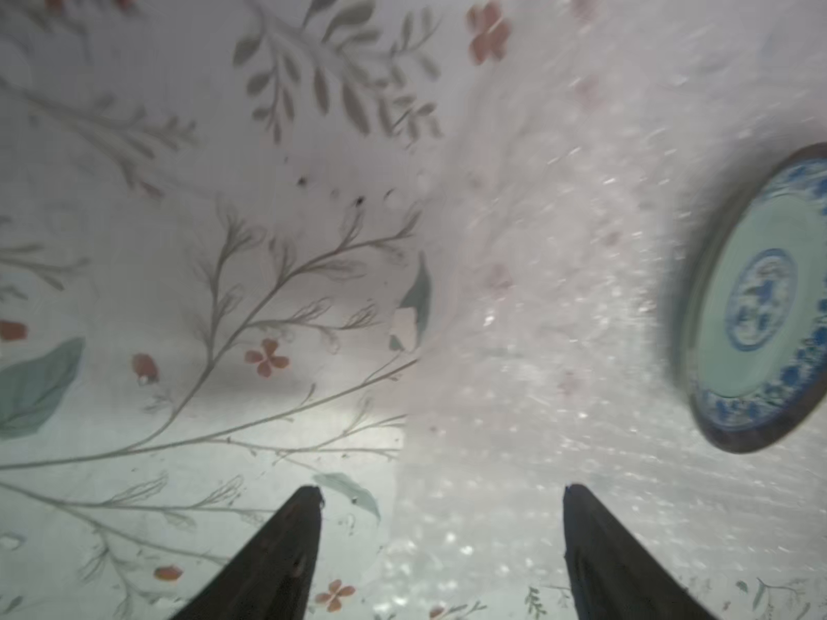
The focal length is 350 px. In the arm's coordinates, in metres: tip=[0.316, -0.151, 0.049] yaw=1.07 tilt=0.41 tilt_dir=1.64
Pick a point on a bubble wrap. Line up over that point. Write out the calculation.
Bubble wrap: at (638, 106)
Spot straight below the gripper: (423, 422)
Gap right in the picture ≈ 0.082 m
Gap up in the picture ≈ 0.108 m
Picture right, in the arm's axes = (cos(yaw), sin(yaw)) = (cos(1.07), sin(1.07)) = (0.480, 0.877)
Picture up, in the arm's axes = (-sin(yaw), cos(yaw)) = (-0.877, 0.480)
Move = gap right * picture right + gap up * picture up = 0.082 * (0.480, 0.877) + 0.108 * (-0.877, 0.480) = (-0.055, 0.124) m
Target = tip + move = (0.316, -0.151) + (-0.055, 0.124) = (0.261, -0.027) m
Length of the move = sqrt((-0.055)^2 + 0.124^2) = 0.136 m
Lined up before the move (within 0.02 m)? 0.136 >= 0.02, so no
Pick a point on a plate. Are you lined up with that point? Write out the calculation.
Plate: at (793, 257)
Spot straight below the gripper: (423, 422)
Gap right in the picture ≈ 0.192 m
Gap up in the picture ≈ 0.051 m
Picture right, in the arm's axes = (cos(yaw), sin(yaw)) = (cos(1.07), sin(1.07)) = (0.480, 0.877)
Picture up, in the arm's axes = (-sin(yaw), cos(yaw)) = (-0.877, 0.480)
Move = gap right * picture right + gap up * picture up = 0.192 * (0.480, 0.877) + 0.051 * (-0.877, 0.480) = (0.047, 0.193) m
Target = tip + move = (0.316, -0.151) + (0.047, 0.193) = (0.363, 0.042) m
Length of the move = sqrt(0.047^2 + 0.193^2) = 0.199 m
Lined up (within 0.02 m)? 0.199 >= 0.02, so no
